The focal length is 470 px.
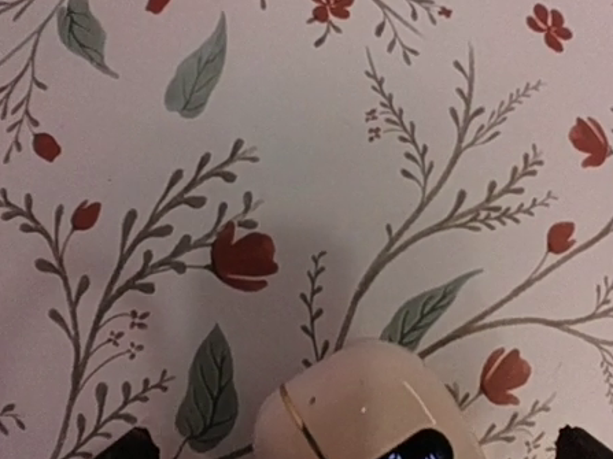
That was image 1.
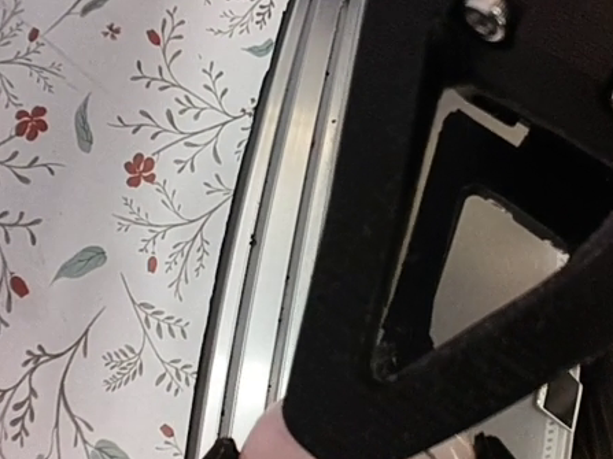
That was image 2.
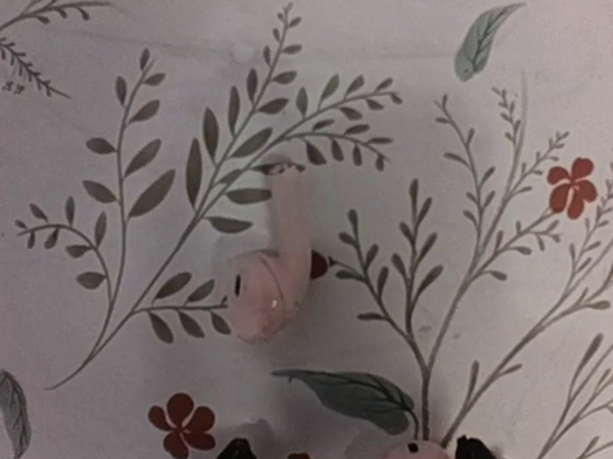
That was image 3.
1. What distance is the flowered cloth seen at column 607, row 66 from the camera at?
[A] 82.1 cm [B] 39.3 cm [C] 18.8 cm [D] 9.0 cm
D
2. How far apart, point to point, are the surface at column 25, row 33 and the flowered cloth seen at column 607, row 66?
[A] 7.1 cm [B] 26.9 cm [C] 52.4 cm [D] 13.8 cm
D
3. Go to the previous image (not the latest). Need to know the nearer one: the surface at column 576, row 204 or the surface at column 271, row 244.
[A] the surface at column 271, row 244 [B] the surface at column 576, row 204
B
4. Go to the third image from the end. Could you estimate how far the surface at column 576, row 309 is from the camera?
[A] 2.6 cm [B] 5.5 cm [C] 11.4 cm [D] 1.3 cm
C
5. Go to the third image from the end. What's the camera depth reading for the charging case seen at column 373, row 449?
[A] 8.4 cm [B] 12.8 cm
A
